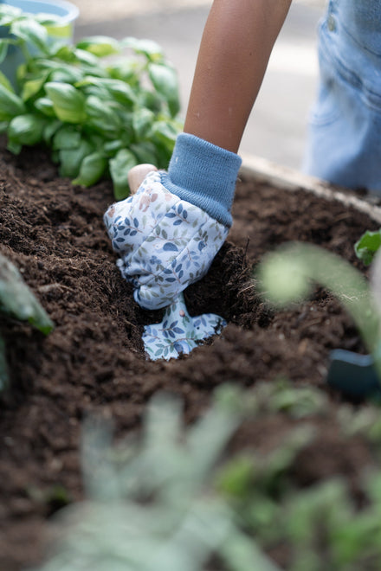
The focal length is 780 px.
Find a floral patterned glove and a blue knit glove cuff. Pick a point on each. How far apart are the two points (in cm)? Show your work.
Floral patterned glove: pixel (173, 221), depth ≈ 56.7 cm
Blue knit glove cuff: pixel (203, 176), depth ≈ 57.5 cm
Difference across the image ≈ 4.1 cm
Depth difference = 57.5 − 56.7 = 0.8 cm
Distance = √(difference across the image² + depth difference²) = √(4.1² + 0.8²) = 4.2 cm
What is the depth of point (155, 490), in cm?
40.0
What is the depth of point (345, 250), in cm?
68.1
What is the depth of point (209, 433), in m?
0.407
